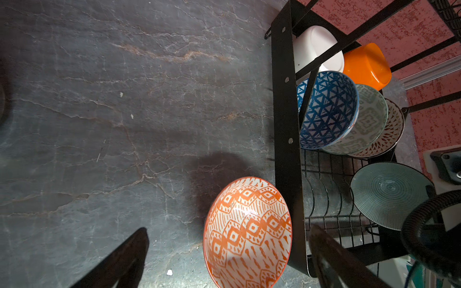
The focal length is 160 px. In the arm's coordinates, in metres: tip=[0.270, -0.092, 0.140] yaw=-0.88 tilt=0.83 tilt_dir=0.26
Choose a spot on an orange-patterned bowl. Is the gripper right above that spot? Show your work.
Orange-patterned bowl: pixel (247, 234)
Where the gripper would land: (184, 211)
Offset right in the image ≈ 0.085 m
Offset up in the image ≈ -0.032 m
Image right, in the arm's axes = (cos(yaw), sin(yaw)) = (cos(-0.88), sin(-0.88)) = (0.637, -0.771)
Image up, in the arm's axes = (-sin(yaw), cos(yaw)) = (0.771, 0.637)
Move = offset right × image right + offset up × image up = 0.085 × (0.637, -0.771) + (-0.032) × (0.771, 0.637) = (0.029, -0.086) m
Goal = tip + move = (0.270, -0.092) + (0.029, -0.086) = (0.299, -0.178) m
Length of the move = √(0.029² + (-0.086)²) = 0.091 m
Lined up (within 0.02 m)? 0.091 ≥ 0.02, so no
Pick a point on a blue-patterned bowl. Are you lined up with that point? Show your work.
Blue-patterned bowl: pixel (332, 114)
Where the gripper would land: (184, 211)
Offset right in the image ≈ 0.226 m
Offset up in the image ≈ 0.140 m
Image right, in the arm's axes = (cos(yaw), sin(yaw)) = (cos(-0.88), sin(-0.88)) = (0.637, -0.771)
Image up, in the arm's axes = (-sin(yaw), cos(yaw)) = (0.771, 0.637)
Move = offset right × image right + offset up × image up = 0.226 × (0.637, -0.771) + 0.140 × (0.771, 0.637) = (0.252, -0.085) m
Goal = tip + move = (0.270, -0.092) + (0.252, -0.085) = (0.522, -0.177) m
Length of the move = √(0.252² + (-0.085)²) = 0.266 m
Lined up (within 0.02 m)? 0.266 ≥ 0.02, so no
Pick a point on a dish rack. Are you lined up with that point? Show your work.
Dish rack: pixel (314, 174)
Where the gripper would land: (184, 211)
Offset right in the image ≈ 0.229 m
Offset up in the image ≈ 0.049 m
Image right, in the arm's axes = (cos(yaw), sin(yaw)) = (cos(-0.88), sin(-0.88)) = (0.637, -0.771)
Image up, in the arm's axes = (-sin(yaw), cos(yaw)) = (0.771, 0.637)
Move = offset right × image right + offset up × image up = 0.229 × (0.637, -0.771) + 0.049 × (0.771, 0.637) = (0.184, -0.145) m
Goal = tip + move = (0.270, -0.092) + (0.184, -0.145) = (0.454, -0.237) m
Length of the move = √(0.184² + (-0.145)²) = 0.234 m
Lined up (within 0.02 m)? 0.234 ≥ 0.02, so no
